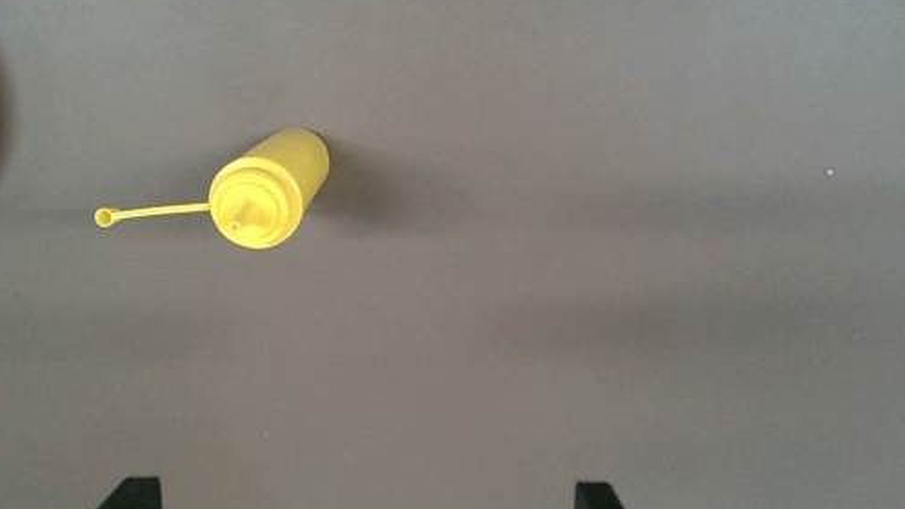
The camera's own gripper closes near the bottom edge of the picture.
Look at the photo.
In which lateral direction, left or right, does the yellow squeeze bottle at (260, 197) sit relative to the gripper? Left.
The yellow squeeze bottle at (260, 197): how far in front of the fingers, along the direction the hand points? 18.9 cm.
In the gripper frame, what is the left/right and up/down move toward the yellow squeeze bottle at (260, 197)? 6.6 cm left / 6.0 cm up.
